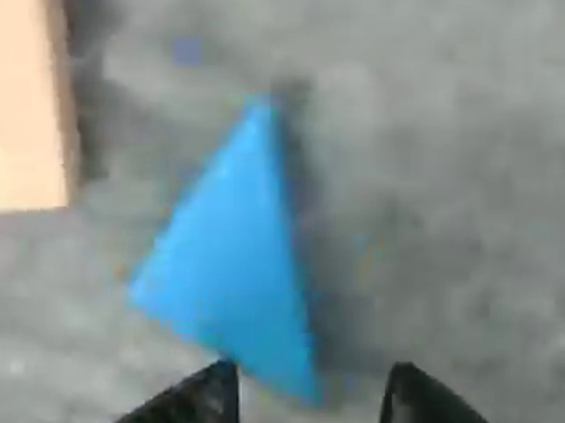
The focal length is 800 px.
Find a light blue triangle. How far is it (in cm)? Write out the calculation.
Position in the image: (235, 263)
Edges: (138, 264), (296, 248)
Apparent size = sqrt((296 - 138)^2 + (264 - 248)^2) = 159 px
True size: about 2.3 cm
Distance from the camera = focal length * true size / apparent size = 800 * 2.3 / 159 = 11.6 cm
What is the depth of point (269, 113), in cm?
10.9
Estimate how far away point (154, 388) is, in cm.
12.9
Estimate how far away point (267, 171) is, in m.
0.108
